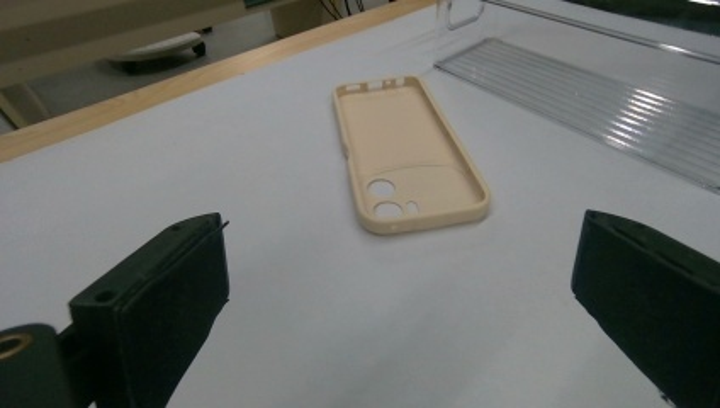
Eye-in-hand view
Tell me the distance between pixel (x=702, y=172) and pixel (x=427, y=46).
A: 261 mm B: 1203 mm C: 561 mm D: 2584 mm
A
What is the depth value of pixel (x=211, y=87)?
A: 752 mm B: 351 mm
B
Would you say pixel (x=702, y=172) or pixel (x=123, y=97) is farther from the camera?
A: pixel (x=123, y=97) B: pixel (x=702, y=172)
A
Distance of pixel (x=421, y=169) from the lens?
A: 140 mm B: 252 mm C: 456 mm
B
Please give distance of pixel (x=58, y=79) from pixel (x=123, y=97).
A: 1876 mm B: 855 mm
A
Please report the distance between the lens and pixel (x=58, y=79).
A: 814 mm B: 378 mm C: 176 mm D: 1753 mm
D
